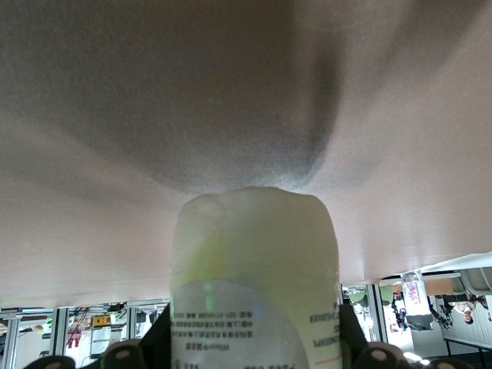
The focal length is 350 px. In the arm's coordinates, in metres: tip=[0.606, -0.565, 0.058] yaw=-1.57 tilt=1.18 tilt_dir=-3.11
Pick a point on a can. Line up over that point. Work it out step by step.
Can: pixel (255, 293)
Where the gripper would land: (249, 198)
Error right in the picture: about 0.003 m
Error up in the picture: about 0.054 m, after correcting for the viewing angle (in raw pixels, the point is below the landing spot)
Picture right, in the arm's axes = (cos(yaw), sin(yaw)) = (cos(-1.57), sin(-1.57)) = (0.001, -1.000)
Picture up, in the arm's axes = (-sin(yaw), cos(yaw)) = (1.000, 0.001)
Move = error right * picture right + error up * picture up = 0.003 * (0.001, -1.000) + 0.054 * (1.000, 0.001) = (0.054, -0.003) m
New position = tip + move = (0.606, -0.565) + (0.054, -0.003) = (0.660, -0.568) m
Length of the move = sqrt(0.054^2 + (-0.003)^2) = 0.054 m
Lined up already (within 0.02 m)? 0.054 >= 0.02, so no
